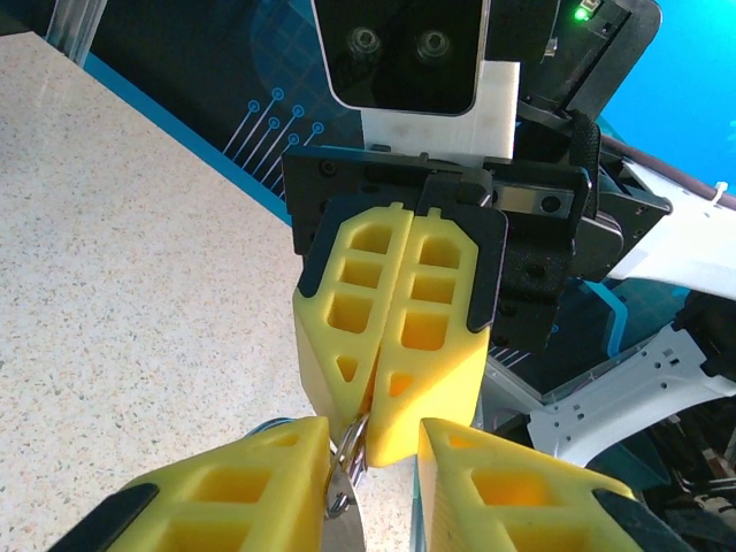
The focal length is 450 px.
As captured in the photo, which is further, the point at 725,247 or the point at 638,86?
the point at 638,86

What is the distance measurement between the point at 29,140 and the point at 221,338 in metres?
0.30

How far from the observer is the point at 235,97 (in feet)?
2.16

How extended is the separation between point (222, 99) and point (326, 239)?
0.63 m

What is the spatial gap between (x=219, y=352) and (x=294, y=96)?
38.5 cm

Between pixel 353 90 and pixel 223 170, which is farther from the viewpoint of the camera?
pixel 223 170

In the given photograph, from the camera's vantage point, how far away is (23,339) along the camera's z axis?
0.36m

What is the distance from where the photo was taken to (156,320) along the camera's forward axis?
0.45 metres

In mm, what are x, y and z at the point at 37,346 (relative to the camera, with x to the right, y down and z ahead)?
(-269, 58, 361)

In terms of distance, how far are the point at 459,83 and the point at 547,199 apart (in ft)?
0.17

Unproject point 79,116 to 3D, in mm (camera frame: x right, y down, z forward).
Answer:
(-354, -195, 544)

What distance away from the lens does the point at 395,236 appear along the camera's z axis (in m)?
0.12

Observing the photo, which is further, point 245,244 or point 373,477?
point 245,244

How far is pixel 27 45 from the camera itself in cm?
55.9

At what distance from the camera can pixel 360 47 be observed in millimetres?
115

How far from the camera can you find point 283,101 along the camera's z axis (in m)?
0.65

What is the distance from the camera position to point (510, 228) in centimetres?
15.3
